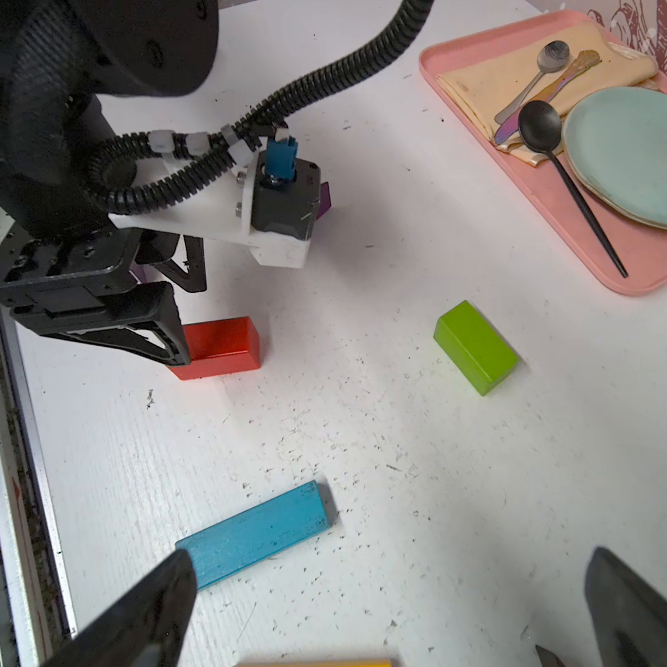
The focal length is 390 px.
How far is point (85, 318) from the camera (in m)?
0.19
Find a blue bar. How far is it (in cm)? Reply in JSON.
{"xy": [254, 535], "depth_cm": 24.3}
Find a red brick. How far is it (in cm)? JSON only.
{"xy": [222, 348], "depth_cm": 28.1}
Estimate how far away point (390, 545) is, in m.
0.26
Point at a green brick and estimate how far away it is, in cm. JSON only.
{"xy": [475, 348], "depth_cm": 28.9}
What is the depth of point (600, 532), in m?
0.27
